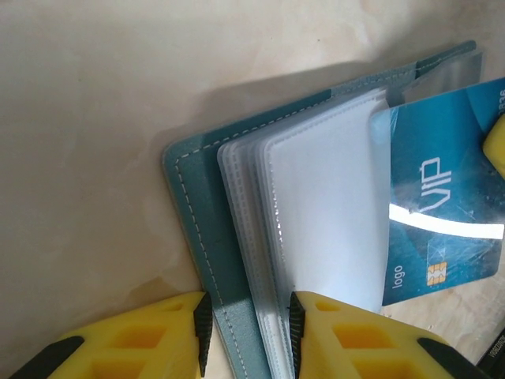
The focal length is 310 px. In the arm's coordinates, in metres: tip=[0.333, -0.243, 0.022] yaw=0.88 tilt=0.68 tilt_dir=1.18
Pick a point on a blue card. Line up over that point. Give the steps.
Blue card: at (442, 229)
Where the gripper would land: (249, 305)
Gap right in the picture ≈ 0.078 m
Gap up in the picture ≈ 0.012 m
Picture right, in the arm's axes = (cos(yaw), sin(yaw)) = (cos(0.88), sin(0.88)) = (0.637, 0.771)
Picture up, in the arm's axes = (-sin(yaw), cos(yaw)) = (-0.771, 0.637)
Move = gap right × picture right + gap up × picture up = 0.078 × (0.637, 0.771) + 0.012 × (-0.771, 0.637) = (0.040, 0.068) m
Goal = tip + move = (0.333, -0.243) + (0.040, 0.068) = (0.373, -0.175) m
Distance to move = √(0.040² + 0.068²) = 0.079 m
Already lined up (within 0.02 m)? 0.079 ≥ 0.02, so no
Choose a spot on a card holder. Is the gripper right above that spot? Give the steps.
Card holder: at (197, 237)
Where the gripper would land: (249, 305)
Gap right in the picture ≈ -0.013 m
Gap up in the picture ≈ 0.024 m
Picture right, in the arm's axes = (cos(yaw), sin(yaw)) = (cos(0.88), sin(0.88)) = (0.637, 0.771)
Picture up, in the arm's axes = (-sin(yaw), cos(yaw)) = (-0.771, 0.637)
Move = gap right × picture right + gap up × picture up = -0.013 × (0.637, 0.771) + 0.024 × (-0.771, 0.637) = (-0.027, 0.005) m
Goal = tip + move = (0.333, -0.243) + (-0.027, 0.005) = (0.306, -0.238) m
Distance to move = √((-0.027)² + 0.005²) = 0.027 m
Lined up (within 0.02 m)? 0.027 ≥ 0.02, so no
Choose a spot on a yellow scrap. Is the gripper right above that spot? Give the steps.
Yellow scrap: at (495, 146)
Where the gripper would land: (249, 305)
Gap right in the picture ≈ 0.080 m
Gap up in the picture ≈ 0.046 m
Picture right, in the arm's axes = (cos(yaw), sin(yaw)) = (cos(0.88), sin(0.88)) = (0.637, 0.771)
Picture up, in the arm's axes = (-sin(yaw), cos(yaw)) = (-0.771, 0.637)
Move = gap right × picture right + gap up × picture up = 0.080 × (0.637, 0.771) + 0.046 × (-0.771, 0.637) = (0.015, 0.091) m
Goal = tip + move = (0.333, -0.243) + (0.015, 0.091) = (0.348, -0.152) m
Distance to move = √(0.015² + 0.091²) = 0.092 m
Lined up (within 0.02 m)? 0.092 ≥ 0.02, so no
